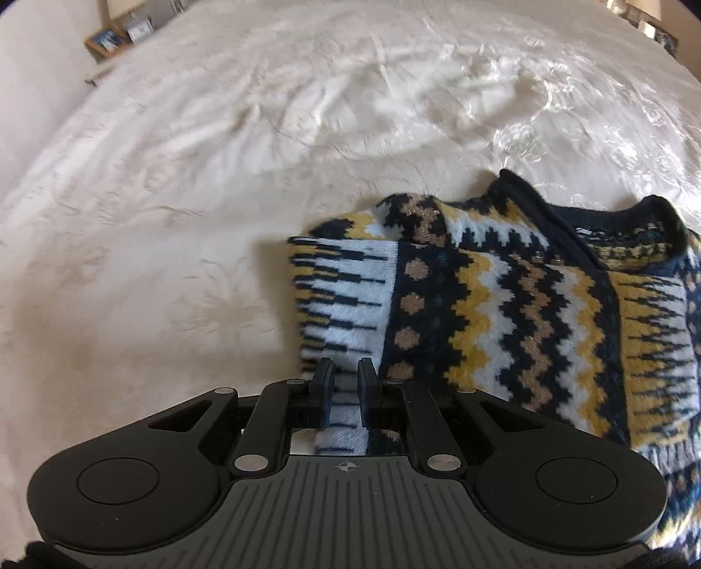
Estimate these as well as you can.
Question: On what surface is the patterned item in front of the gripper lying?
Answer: It is lying on a shiny, cream-coloured bedspread with a raised floral pattern.

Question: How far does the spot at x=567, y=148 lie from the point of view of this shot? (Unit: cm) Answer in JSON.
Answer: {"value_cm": 23.3}

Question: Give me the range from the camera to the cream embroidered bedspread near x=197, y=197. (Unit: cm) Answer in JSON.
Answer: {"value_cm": 23.4}

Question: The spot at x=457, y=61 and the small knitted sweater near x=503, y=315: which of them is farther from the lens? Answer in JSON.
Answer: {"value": "spot at x=457, y=61"}

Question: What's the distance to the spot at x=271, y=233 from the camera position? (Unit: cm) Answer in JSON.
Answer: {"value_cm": 21.0}

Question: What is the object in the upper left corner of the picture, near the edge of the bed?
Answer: It appears to be a small framed photograph.

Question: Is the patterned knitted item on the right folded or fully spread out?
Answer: Partly folded over.

